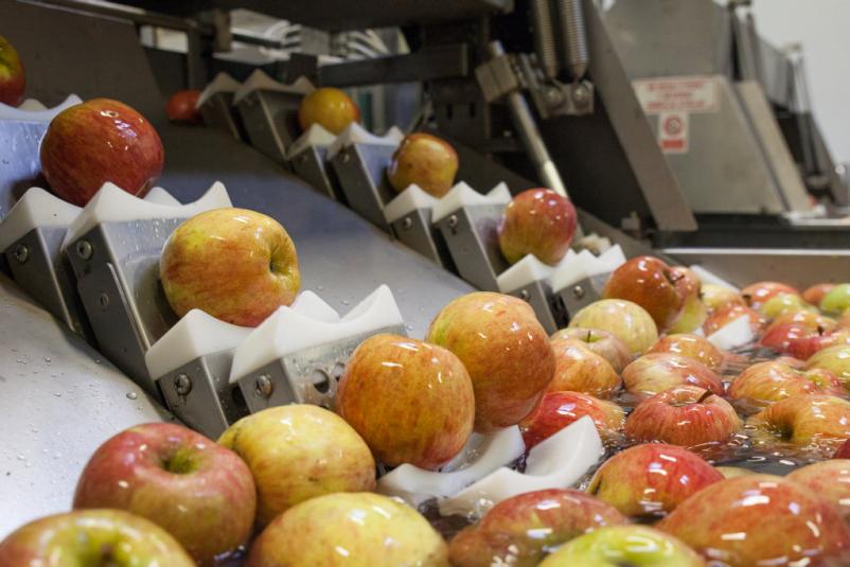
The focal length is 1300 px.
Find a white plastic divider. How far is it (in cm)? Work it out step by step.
Pixel: (311, 330)
Edges: (234, 355), (393, 302)
Apparent size = √((393 − 234)² + (355 − 302)²) = 168 px
True size ≈ 9.4 cm
Distance = focal length × true size ÷ apparent size = 1300 × 9.4 ÷ 168 = 72.7 cm
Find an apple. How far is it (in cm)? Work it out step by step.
Pixel: (299, 456)
Edges: (218, 442), (374, 464)
Apparent size = √((374 − 218)² + (464 − 442)²) = 158 px
True size ≈ 7.6 cm
Distance = focal length × true size ÷ apparent size = 1300 × 7.6 ÷ 158 = 62.5 cm
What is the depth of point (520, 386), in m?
0.73
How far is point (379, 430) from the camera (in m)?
0.67
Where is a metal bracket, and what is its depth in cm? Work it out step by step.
Pixel: (304, 374)
Edges: (245, 400), (404, 330)
Apparent size = √((404 − 245)² + (400 − 330)²) = 174 px
True size ≈ 9.6 cm
Distance = focal length × true size ÷ apparent size = 1300 × 9.6 ÷ 174 = 71.7 cm
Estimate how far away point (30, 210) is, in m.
0.80
